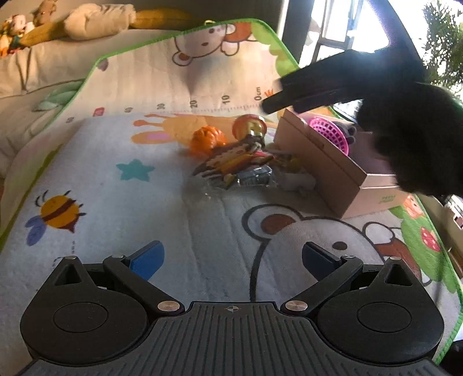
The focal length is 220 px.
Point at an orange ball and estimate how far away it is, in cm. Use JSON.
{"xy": [207, 139], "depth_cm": 27.8}
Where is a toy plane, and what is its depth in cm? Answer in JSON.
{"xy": [231, 158], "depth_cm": 23.0}
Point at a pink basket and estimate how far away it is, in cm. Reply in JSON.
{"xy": [330, 133], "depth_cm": 33.3}
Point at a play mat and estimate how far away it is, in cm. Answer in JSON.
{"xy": [116, 202], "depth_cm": 18.8}
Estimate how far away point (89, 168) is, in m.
0.215
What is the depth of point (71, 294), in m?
0.054
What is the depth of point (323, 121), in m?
0.322
